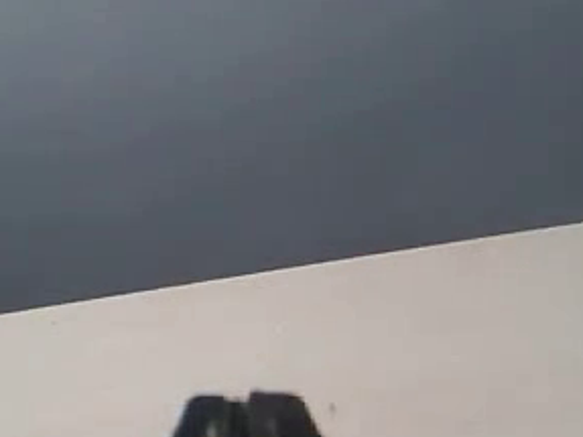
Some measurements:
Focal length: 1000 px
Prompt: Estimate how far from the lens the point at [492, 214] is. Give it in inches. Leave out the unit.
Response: 40.4

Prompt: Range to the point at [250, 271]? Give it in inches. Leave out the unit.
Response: 42.8

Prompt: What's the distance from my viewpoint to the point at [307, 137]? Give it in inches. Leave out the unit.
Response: 39.5

